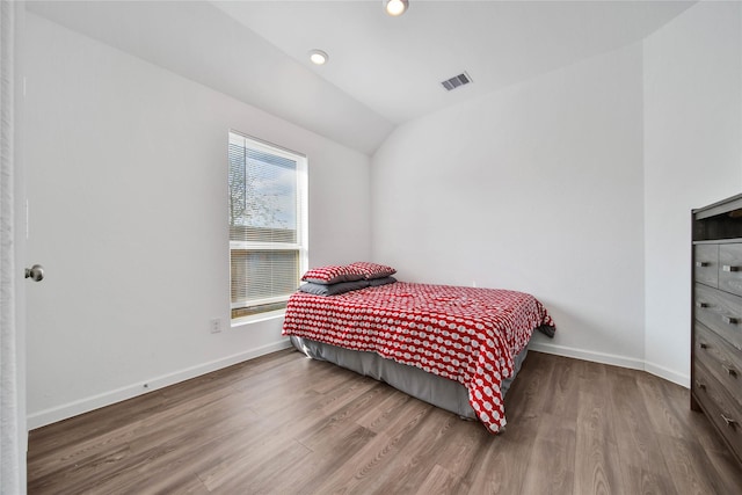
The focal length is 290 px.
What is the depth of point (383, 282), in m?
3.312
